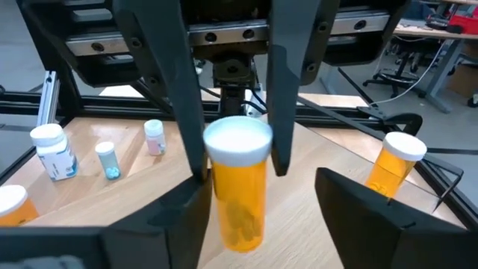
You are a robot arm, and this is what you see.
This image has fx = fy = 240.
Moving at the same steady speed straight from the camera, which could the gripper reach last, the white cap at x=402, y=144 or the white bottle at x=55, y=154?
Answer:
the white bottle
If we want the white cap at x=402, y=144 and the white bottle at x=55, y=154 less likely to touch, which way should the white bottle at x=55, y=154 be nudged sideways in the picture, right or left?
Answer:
left
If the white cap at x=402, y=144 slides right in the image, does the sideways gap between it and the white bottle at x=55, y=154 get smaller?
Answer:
no
